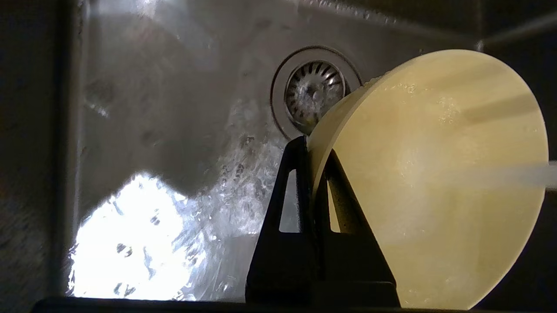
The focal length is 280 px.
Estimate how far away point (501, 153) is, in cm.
14.7
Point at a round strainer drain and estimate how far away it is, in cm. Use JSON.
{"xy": [314, 91], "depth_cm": 31.0}
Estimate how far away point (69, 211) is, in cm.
23.8
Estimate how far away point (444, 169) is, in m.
0.17
